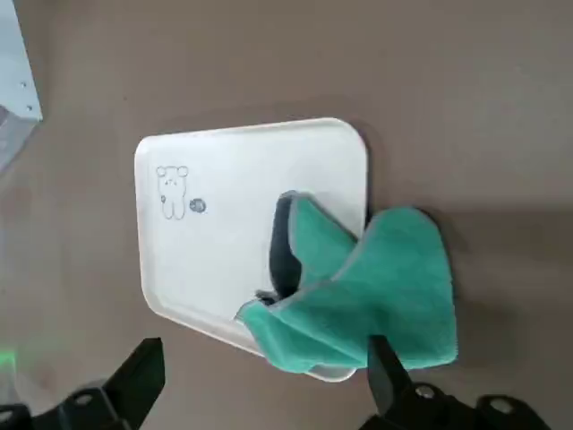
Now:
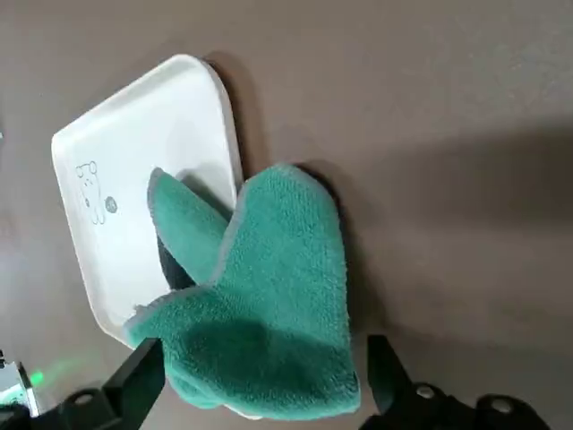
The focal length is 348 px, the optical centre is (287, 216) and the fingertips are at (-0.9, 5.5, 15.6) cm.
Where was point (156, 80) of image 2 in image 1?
[294, 126]
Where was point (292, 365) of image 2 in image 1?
[409, 334]
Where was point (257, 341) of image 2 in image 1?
[379, 318]
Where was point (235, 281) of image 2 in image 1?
[359, 279]
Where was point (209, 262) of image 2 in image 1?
[335, 264]
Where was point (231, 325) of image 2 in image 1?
[357, 306]
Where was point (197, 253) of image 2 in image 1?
[325, 257]
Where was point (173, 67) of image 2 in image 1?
[318, 123]
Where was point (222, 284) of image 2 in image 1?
[348, 279]
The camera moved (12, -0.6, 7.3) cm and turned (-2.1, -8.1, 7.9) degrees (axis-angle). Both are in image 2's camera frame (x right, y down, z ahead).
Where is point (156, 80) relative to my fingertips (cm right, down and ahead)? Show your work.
Match in image 1: (294, 126)
Lens distortion: small
With the camera's turn undone = (294, 126) rotated by (2.1, 8.1, -7.9) degrees = (330, 108)
Parallax in x = 330 - 156 = 174 px
Pixels from centre = 330 - 287 = 43 px
Depth = (focal length * move right - pixels from centre * move ahead) / parallax = (348 * 12 - 43 * 7.3) / 174 = (4176 - 313.9) / 174 = 3862.1 / 174 = 22.2 cm
Right of the camera ≈ -8.5 cm
Down from the camera ≈ -8.8 cm
From the fingertips = (right, down, depth) - fingertips = (-8.5, -8.8, 22.2) - (-0.9, 5.5, 15.6) = (-7.6, -14.3, 6.6) cm
Between the fingers? no
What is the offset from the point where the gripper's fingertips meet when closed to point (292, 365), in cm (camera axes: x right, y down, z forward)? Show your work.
Match in image 1: (409, 334)
Lens distortion: small
With the camera's turn undone = (409, 334) rotated by (2.1, 8.1, -7.9) degrees = (481, 305)
Parallax in x = 481 - 292 = 189 px
Pixels from centre = 481 - 287 = 194 px
Depth = (focal length * move right - pixels from centre * move ahead) / parallax = (348 * 12 - 194 * 7.3) / 189 = (4176 - 1416.2) / 189 = 2759.8 / 189 = 14.6 cm
Right of the camera = (x - centre x) * depth / focal length = (292 - 287) * 14.6 / 348 = 0.2 cm
Down from the camera = (y - centre y) * depth / focal length = (365 - 216) * 14.6 / 348 = 6.3 cm
From the fingertips = (right, down, depth) - fingertips = (0.2, 6.3, 14.6) - (-0.9, 5.5, 15.6) = (1.1, 0.8, -1.0) cm
Between the fingers? yes
